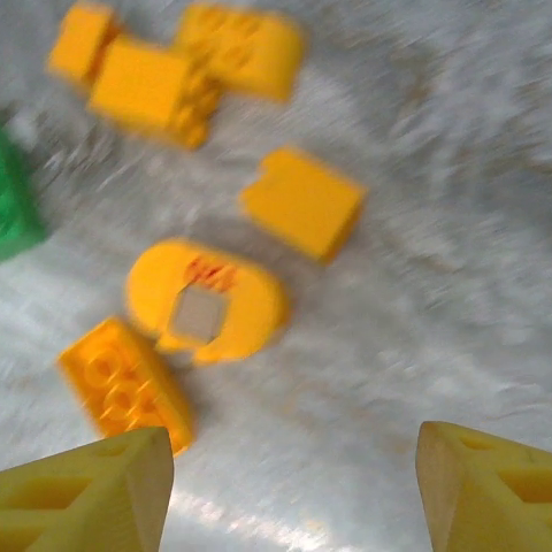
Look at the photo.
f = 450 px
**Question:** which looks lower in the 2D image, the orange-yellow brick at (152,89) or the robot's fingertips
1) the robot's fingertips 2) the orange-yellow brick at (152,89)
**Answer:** 1) the robot's fingertips

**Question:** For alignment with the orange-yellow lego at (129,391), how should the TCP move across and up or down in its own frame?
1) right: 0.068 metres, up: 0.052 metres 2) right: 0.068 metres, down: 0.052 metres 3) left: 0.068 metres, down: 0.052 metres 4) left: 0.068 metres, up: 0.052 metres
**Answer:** 3) left: 0.068 metres, down: 0.052 metres

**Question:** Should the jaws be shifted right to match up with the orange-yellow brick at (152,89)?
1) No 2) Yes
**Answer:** 1) No

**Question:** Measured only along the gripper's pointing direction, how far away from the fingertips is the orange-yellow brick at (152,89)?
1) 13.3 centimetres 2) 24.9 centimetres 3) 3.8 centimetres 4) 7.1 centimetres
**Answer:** 1) 13.3 centimetres

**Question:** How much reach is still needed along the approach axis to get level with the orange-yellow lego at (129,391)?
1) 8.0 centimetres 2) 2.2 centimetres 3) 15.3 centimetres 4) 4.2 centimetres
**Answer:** 1) 8.0 centimetres

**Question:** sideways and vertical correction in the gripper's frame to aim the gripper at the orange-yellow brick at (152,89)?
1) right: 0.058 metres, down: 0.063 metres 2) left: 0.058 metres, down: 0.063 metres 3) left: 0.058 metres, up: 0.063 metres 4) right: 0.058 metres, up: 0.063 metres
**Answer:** 3) left: 0.058 metres, up: 0.063 metres

